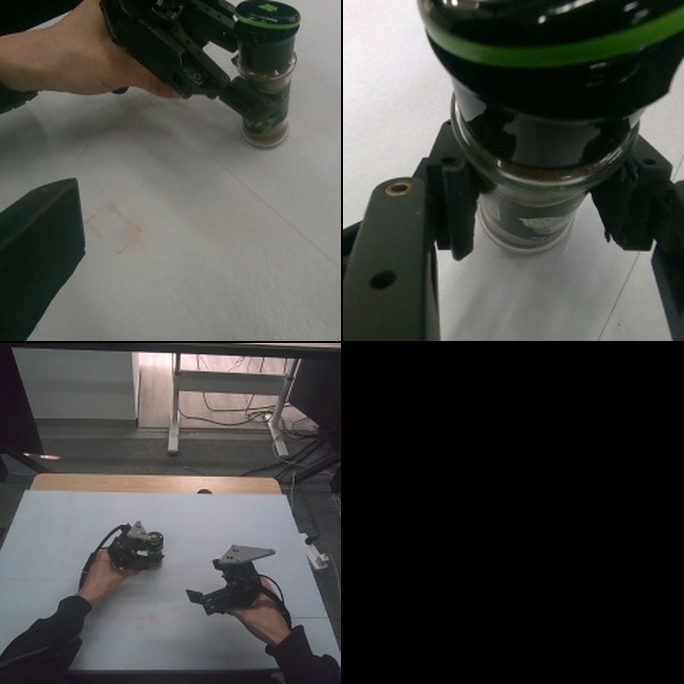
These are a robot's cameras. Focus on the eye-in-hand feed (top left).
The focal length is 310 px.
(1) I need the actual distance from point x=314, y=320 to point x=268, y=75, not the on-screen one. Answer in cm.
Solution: 15.8 cm
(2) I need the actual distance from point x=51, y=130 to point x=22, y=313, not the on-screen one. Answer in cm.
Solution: 29.3 cm
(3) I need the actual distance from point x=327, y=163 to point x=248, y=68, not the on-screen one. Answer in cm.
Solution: 10.5 cm
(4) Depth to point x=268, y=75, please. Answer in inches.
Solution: 7.9 in
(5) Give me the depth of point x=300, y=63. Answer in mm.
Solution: 317 mm
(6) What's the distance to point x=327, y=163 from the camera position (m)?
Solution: 0.239 m
